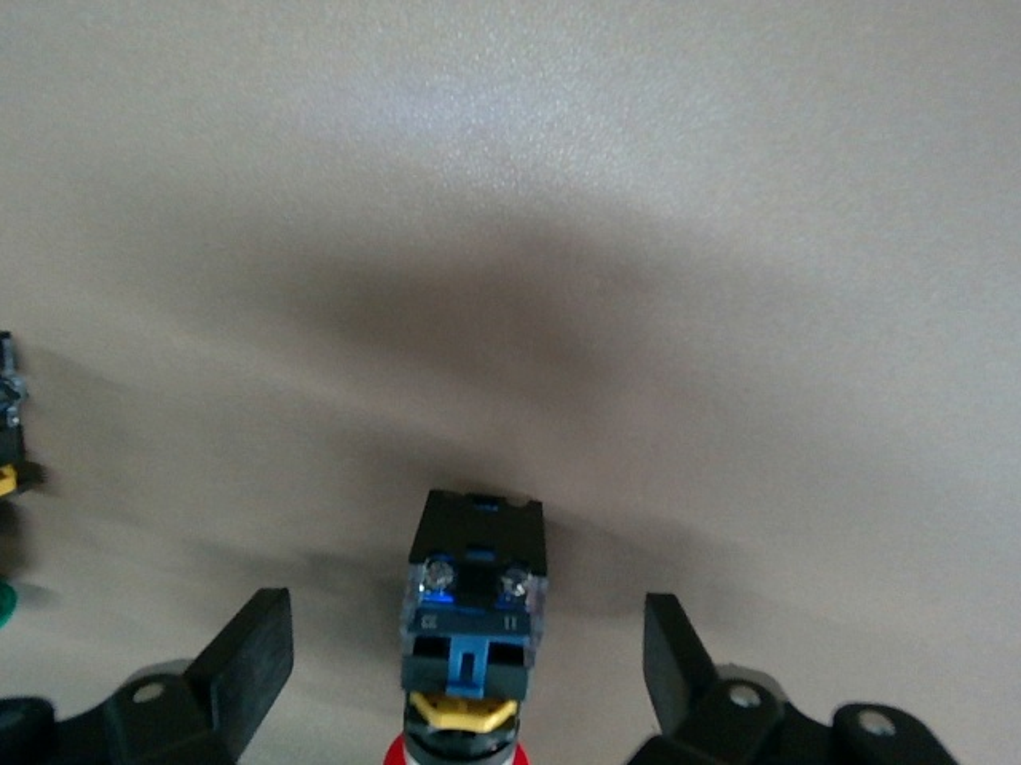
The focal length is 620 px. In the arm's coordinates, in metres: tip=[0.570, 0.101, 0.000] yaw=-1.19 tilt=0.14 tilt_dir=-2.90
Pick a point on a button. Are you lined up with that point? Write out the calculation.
Button: at (469, 639)
Where the gripper would land: (473, 609)
Gap right in the image ≈ 0.002 m
Gap up in the image ≈ 0.013 m (measured in the arm's xy plane; from this camera angle, the point appears below the landing spot)
Image right, in the arm's axes = (cos(yaw), sin(yaw)) = (cos(-1.19), sin(-1.19)) = (0.372, -0.928)
Image up, in the arm's axes = (-sin(yaw), cos(yaw)) = (0.928, 0.372)
Move = gap right × image right + gap up × image up = 0.002 × (0.372, -0.928) + 0.013 × (0.928, 0.372) = (0.013, 0.003) m
Goal = tip + move = (0.570, 0.101) + (0.013, 0.003) = (0.583, 0.104) m
Distance to move = √(0.013² + 0.003²) = 0.013 m
Lined up (within 0.02 m)? 0.013 < 0.02, so yes
